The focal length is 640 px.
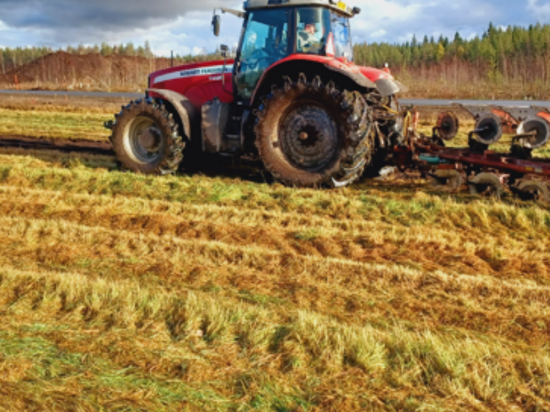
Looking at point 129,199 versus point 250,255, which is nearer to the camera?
point 250,255

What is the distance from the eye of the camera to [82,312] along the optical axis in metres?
4.63

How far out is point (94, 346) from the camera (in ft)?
13.2

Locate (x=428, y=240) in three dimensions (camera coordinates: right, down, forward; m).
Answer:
(1.59, 0.35, 6.64)

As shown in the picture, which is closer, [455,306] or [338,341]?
[338,341]

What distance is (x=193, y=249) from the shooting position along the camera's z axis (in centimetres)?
630

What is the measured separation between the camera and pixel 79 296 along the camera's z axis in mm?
4837

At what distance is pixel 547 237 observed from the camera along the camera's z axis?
22.3ft

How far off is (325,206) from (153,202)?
2.23 m

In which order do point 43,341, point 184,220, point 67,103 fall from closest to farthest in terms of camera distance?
point 43,341, point 184,220, point 67,103

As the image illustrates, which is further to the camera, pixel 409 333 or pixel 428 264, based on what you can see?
pixel 428 264

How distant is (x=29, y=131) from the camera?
18.5m

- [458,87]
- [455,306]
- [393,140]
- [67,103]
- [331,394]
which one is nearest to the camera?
[331,394]

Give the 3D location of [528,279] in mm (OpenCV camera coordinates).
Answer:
(2175, 631, 5473)

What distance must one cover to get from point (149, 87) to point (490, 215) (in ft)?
21.2

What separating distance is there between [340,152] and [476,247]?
10.3 ft

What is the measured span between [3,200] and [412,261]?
548 centimetres

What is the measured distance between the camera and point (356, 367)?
147 inches

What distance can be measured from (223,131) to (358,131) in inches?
92.1

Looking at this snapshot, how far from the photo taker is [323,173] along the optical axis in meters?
9.20

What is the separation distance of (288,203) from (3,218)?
342 cm

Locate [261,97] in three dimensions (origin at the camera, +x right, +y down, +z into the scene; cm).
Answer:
(-20, -162, 957)

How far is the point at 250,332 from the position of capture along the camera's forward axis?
4.14m
